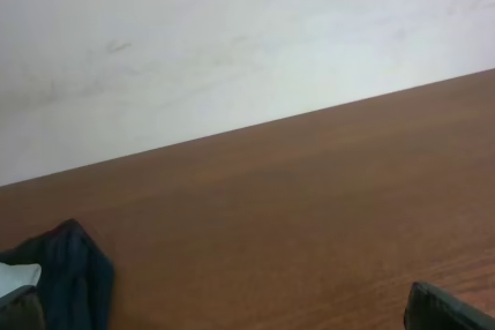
In the pointing direction, the distance still to close between the jaws and the navy garment at [76, 280] is 0.182 m.
Compared with the jaws, the navy garment at [76, 280] is off to the left.
